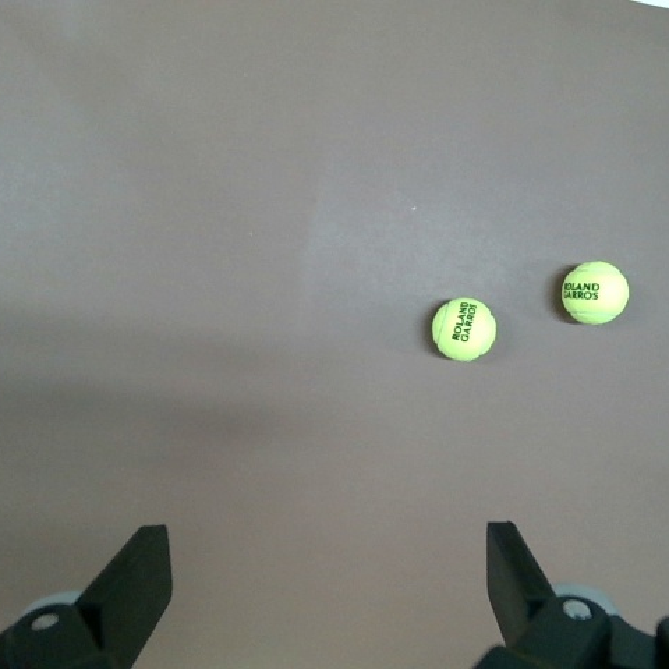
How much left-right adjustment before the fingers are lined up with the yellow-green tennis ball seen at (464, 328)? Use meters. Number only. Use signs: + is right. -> 0.119
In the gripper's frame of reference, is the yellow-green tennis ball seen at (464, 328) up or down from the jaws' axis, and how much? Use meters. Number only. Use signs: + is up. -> 0.022
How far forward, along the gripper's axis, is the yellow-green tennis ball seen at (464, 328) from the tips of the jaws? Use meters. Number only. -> 0.402
